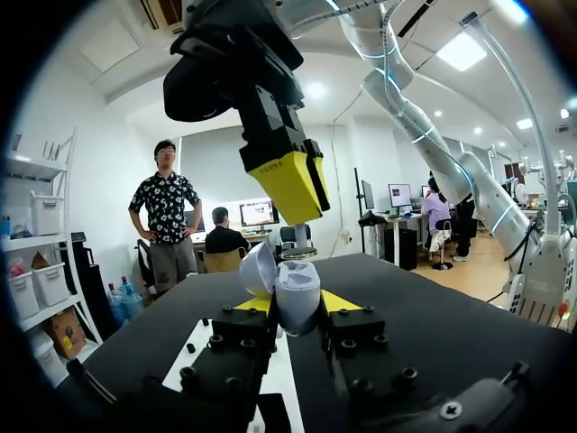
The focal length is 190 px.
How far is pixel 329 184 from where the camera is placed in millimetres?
2977

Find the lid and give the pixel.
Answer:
(257,269)

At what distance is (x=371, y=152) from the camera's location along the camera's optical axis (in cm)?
278.4

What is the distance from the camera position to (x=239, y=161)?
2.79 m

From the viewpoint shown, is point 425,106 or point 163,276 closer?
point 163,276

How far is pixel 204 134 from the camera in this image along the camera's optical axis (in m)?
2.71

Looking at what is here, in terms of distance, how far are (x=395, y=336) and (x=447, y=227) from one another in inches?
86.64

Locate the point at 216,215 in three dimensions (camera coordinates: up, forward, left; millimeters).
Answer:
(48, 1686, 761)

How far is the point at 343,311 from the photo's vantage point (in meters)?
0.08

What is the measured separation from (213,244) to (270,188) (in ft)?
5.50

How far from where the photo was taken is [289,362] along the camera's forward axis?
0.606ft

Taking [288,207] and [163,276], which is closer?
[288,207]

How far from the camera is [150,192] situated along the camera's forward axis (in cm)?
104.2

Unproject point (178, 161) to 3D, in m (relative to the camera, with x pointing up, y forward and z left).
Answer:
(0.989, 2.659, 2.024)

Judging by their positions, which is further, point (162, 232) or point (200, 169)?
point (200, 169)

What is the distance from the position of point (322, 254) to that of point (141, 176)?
9.935ft

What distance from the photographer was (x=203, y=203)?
272.7 cm

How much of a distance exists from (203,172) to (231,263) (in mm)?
1903
